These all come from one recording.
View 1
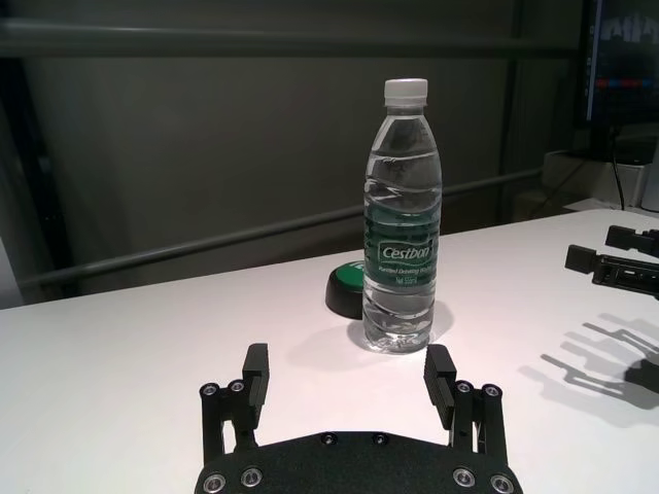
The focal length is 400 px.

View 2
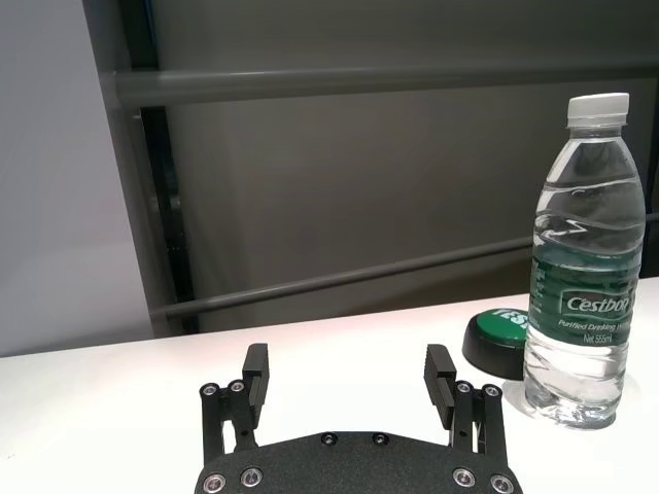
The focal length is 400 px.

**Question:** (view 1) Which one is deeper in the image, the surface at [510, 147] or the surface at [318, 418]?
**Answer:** surface at [510, 147]

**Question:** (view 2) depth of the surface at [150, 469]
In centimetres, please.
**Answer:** 27.5

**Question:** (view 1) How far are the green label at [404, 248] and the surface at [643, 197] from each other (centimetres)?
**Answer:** 86.8

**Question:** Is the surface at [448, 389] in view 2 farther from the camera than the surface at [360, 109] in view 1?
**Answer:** No.

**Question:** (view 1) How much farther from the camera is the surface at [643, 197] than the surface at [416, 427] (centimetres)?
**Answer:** 61.2

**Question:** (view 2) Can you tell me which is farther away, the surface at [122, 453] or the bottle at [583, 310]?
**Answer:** surface at [122, 453]

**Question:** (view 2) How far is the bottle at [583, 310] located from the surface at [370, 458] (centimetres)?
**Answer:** 21.6

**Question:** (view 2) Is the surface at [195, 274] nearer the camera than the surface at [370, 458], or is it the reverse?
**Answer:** surface at [370, 458]

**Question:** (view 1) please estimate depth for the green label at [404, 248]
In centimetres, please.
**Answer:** 31.1

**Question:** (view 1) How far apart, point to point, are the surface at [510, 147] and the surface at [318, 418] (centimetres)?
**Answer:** 114.5

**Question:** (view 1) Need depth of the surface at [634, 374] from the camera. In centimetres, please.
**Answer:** 31.2

